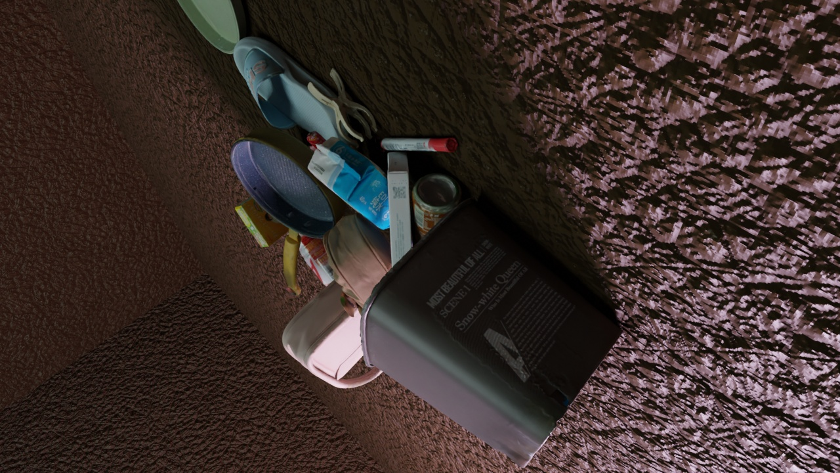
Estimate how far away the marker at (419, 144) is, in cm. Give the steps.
Opposite edges: (380, 144), (458, 144)
Real span parallel to the image plane ≈ 9.1 cm
Span in the image = 458 - 380 = 78 px
Focal length ≈ 600 px
Depth = focal length × real span / span in the image = 600 × 9.1 / 78 = 70.0 cm
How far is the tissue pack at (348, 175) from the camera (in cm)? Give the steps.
Opposite edges: (308, 138), (389, 205)
Real span parallel to the image plane ≈ 14.0 cm
Span in the image = √((389 - 308)² + (205 - 138)²) = 105 px
Depth = focal length × real span / span in the image = 600 × 14.0 / 105 = 80.0 cm
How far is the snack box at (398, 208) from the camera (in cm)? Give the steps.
Opposite edges: (397, 151), (402, 257)
Real span parallel to the image plane ≈ 13.1 cm
Span in the image = √((402 - 397)² + (257 - 151)²) = 106 px
Depth = focal length × real span / span in the image = 600 × 13.1 / 106 = 74.2 cm
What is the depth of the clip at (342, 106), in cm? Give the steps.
Opposite edges: (329, 73), (372, 136)
Real span parallel to the image plane ≈ 9.6 cm
Span in the image = √((372 - 329)² + (136 - 73)²) = 76 px
Depth = focal length × real span / span in the image = 600 × 9.6 / 76 = 75.8 cm
